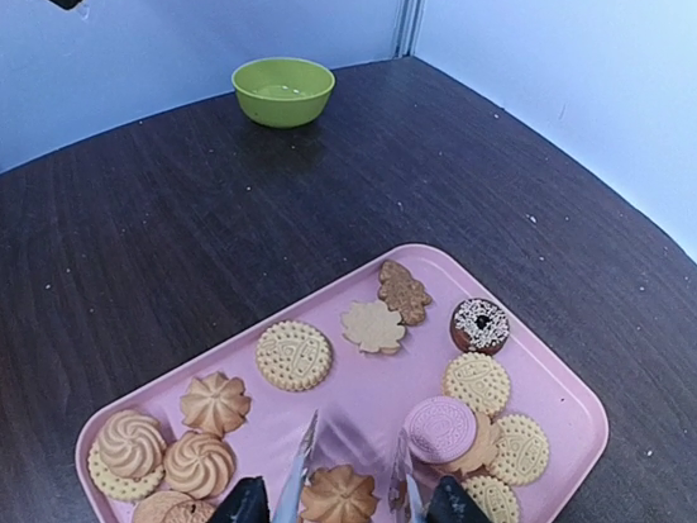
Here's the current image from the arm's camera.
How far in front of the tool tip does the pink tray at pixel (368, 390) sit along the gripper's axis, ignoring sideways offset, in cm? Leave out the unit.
15.1

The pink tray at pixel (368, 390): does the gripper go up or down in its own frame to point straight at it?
down

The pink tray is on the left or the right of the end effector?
right

